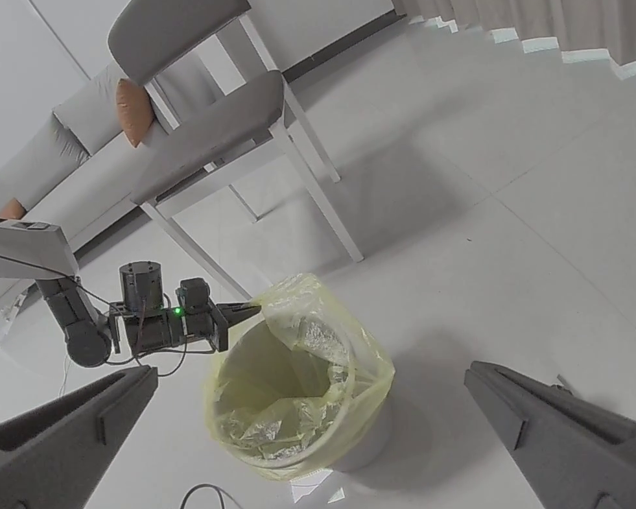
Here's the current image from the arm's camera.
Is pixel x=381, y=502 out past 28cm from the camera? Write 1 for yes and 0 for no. 1
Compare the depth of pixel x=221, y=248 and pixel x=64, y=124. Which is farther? It's pixel x=64, y=124.
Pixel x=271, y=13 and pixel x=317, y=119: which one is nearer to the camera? Pixel x=317, y=119 is nearer the lens.
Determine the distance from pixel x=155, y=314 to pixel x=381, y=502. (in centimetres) approx 46.8cm
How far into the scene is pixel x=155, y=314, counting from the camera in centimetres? Its depth is about 41.8cm.
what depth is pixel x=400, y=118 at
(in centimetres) It's 117.0cm away.
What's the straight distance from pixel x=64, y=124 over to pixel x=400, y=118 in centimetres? About 201.4cm apart.
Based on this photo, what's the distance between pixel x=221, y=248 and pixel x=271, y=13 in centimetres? Looks like 163.6cm.
